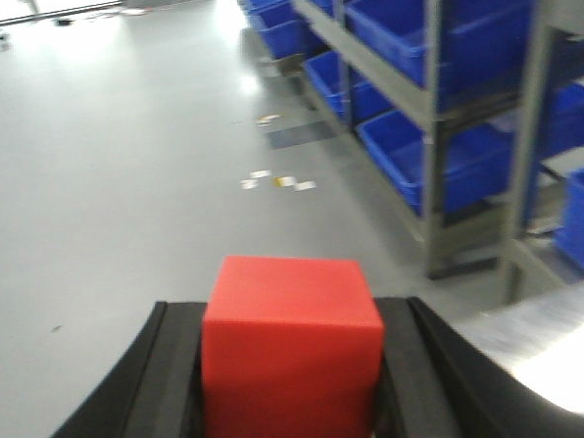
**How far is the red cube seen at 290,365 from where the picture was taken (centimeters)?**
9.2 cm

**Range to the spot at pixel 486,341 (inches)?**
15.9 in

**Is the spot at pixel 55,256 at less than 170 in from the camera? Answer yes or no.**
yes

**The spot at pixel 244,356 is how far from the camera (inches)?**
3.5 in

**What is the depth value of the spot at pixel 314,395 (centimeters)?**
9.5 cm

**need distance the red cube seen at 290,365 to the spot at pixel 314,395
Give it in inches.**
0.3 in

